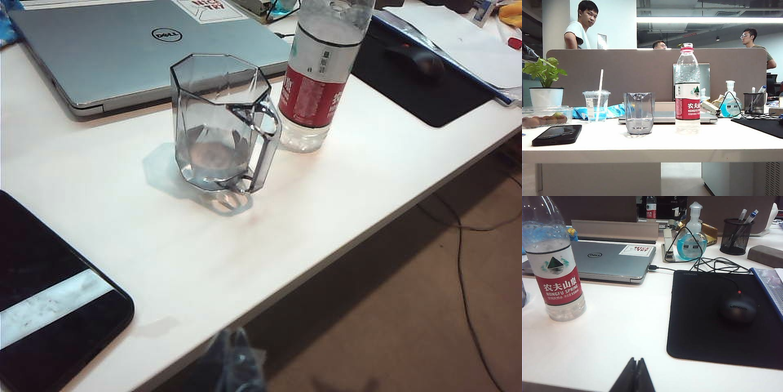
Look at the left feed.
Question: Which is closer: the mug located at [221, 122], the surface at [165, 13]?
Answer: It's the mug located at [221, 122].

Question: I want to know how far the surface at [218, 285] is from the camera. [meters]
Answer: Approximately 0.287 m.

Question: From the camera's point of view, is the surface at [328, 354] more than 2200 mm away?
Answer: No

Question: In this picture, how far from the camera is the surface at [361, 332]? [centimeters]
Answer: Around 114.9 cm.

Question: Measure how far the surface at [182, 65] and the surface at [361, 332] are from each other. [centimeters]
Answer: Estimated: 105.8 cm.

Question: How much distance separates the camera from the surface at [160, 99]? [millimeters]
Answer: 437 mm, roughly.

